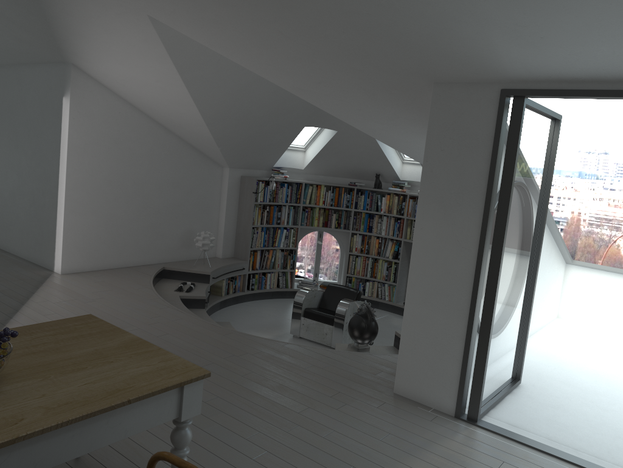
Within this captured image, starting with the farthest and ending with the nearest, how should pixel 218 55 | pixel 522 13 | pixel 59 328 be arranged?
pixel 218 55 > pixel 522 13 > pixel 59 328

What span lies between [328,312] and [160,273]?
2.46 metres

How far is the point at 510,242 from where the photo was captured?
23.1 meters

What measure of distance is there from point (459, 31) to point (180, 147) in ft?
17.7

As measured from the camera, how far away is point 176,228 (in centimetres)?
814

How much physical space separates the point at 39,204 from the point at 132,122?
1.61 meters

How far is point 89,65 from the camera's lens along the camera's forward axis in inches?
251

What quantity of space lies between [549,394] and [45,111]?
6584 millimetres

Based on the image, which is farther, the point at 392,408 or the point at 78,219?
the point at 78,219

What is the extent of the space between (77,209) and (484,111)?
5.22 meters

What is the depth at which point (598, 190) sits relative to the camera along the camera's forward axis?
1898cm

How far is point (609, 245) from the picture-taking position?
18.8 m

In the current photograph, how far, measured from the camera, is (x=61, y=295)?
5.96 metres

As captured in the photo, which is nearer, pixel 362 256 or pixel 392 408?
pixel 392 408

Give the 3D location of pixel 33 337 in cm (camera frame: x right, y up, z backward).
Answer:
(-136, -58, -263)

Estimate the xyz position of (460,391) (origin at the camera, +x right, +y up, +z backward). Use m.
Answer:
(1.10, -1.28, -3.98)

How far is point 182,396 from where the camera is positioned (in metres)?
2.36

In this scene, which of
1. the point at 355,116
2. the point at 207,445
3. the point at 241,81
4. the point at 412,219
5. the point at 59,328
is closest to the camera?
the point at 59,328

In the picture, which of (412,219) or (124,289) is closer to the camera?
(124,289)

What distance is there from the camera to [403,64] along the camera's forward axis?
3980 mm

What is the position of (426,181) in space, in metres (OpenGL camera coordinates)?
(0.87, 0.27, -4.11)

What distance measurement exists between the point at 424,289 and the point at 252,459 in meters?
1.78

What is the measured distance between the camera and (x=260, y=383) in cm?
424
